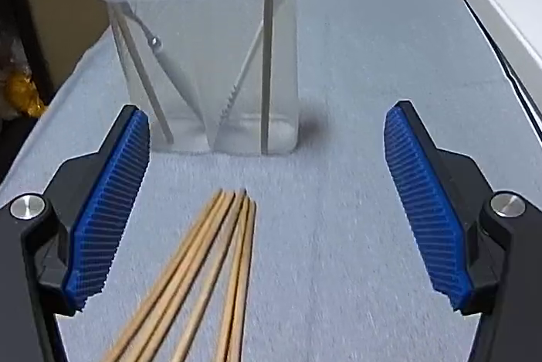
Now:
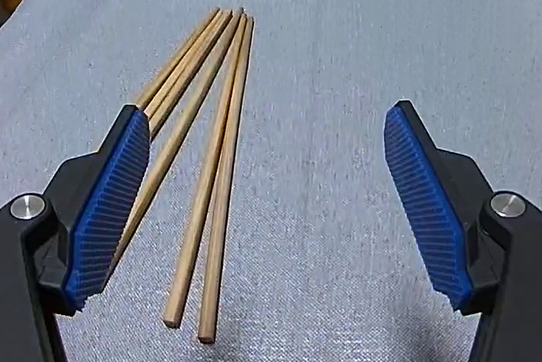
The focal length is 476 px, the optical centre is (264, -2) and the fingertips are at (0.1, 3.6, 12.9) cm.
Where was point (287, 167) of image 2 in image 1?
out of view
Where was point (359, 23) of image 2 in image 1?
[359, 208]
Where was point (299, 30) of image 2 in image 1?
[301, 216]
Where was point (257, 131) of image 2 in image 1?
[260, 334]
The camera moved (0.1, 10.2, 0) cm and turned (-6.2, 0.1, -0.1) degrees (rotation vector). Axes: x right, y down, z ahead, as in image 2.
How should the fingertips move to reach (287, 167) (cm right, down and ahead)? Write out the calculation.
Same point in image 1: out of view, so can't triangulate
Depth by eye ~ 22.9 cm
Right of the camera ~ 1.1 cm
Down from the camera ~ 8.5 cm
From the fingertips = (right, down, depth) - fingertips = (1.1, 8.5, 22.9) - (0.1, 3.6, 12.9) = (1.0, 4.9, 10.0) cm
Would the fingertips close on that exact spot? no
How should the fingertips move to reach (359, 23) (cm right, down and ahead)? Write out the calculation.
Same point in image 1: (359, 208)
Lens distortion: too large to triangulate
Depth by eye ~ 33.9 cm
Right of the camera = (x - centre x) * depth / focal length = (359 - 264) * 33.9 / 476 = 6.8 cm
Down from the camera = (y - centre y) * depth / focal length = (23 - (-2)) * 33.9 / 476 = 1.8 cm
From the fingertips = (right, down, depth) - fingertips = (6.8, 1.8, 33.9) - (0.1, 3.6, 12.9) = (6.7, -1.8, 21.0) cm
Would the fingertips close on that exact spot? no
